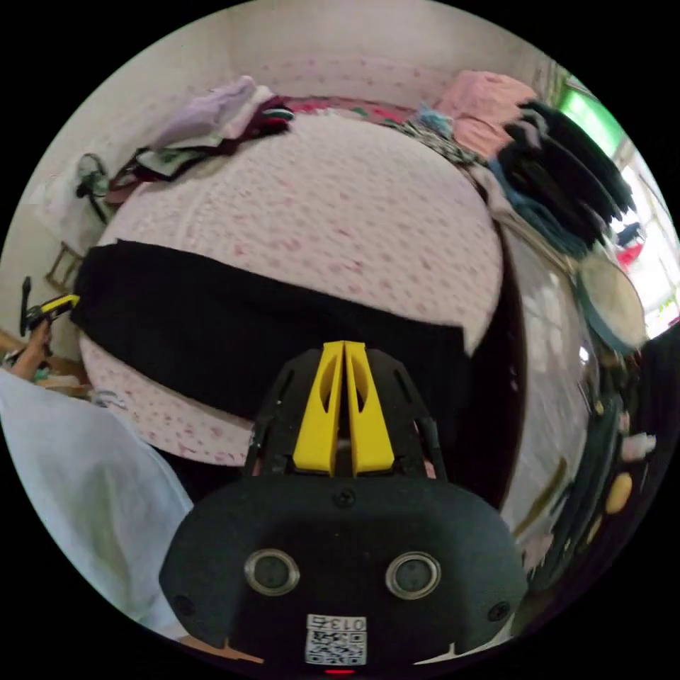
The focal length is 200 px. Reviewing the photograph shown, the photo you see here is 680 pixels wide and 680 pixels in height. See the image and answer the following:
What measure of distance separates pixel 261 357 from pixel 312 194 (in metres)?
0.34

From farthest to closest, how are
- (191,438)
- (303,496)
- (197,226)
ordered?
(197,226), (191,438), (303,496)

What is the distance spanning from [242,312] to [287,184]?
319 mm

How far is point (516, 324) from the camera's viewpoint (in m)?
0.29

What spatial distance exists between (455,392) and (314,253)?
294mm

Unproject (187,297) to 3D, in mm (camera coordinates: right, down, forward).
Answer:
(-233, -72, 244)

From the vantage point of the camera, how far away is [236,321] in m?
0.25

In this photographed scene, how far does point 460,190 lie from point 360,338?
21.20 inches

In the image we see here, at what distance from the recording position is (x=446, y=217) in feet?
1.14

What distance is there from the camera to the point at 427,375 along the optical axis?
0.809 feet

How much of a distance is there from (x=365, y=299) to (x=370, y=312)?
2.3 centimetres

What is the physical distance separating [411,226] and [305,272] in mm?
223

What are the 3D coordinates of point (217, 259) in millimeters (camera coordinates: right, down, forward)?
(-207, -144, 279)

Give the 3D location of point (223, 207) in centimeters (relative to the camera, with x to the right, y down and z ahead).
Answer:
(-24.8, -28.9, 31.7)

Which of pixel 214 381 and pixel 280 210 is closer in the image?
pixel 214 381

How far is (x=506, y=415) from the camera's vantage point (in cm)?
26.5

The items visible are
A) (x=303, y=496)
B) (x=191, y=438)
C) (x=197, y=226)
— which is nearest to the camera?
(x=303, y=496)

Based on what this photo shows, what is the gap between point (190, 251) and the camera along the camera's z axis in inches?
11.15

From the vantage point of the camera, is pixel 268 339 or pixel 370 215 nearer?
pixel 268 339

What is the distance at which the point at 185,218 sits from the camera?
1.017 ft

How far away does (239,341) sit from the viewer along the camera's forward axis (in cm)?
24.4

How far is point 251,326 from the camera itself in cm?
25.1

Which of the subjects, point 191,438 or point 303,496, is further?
point 191,438
